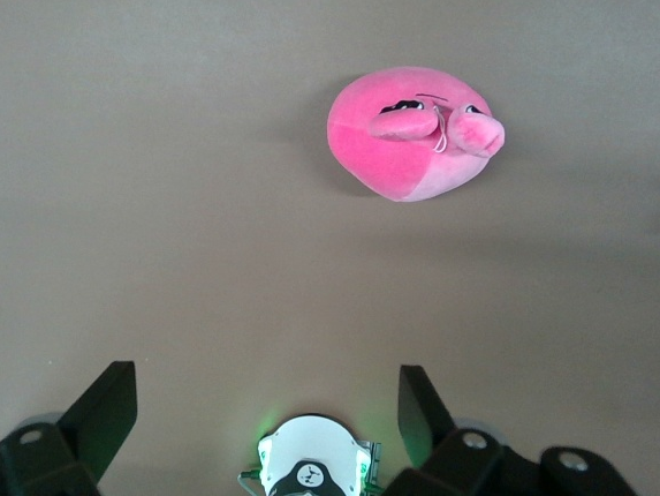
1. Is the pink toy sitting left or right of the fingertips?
Right.
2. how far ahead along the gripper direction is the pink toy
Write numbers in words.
Twenty-three centimetres.
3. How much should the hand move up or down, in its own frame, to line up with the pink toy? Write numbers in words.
Up: twelve centimetres.
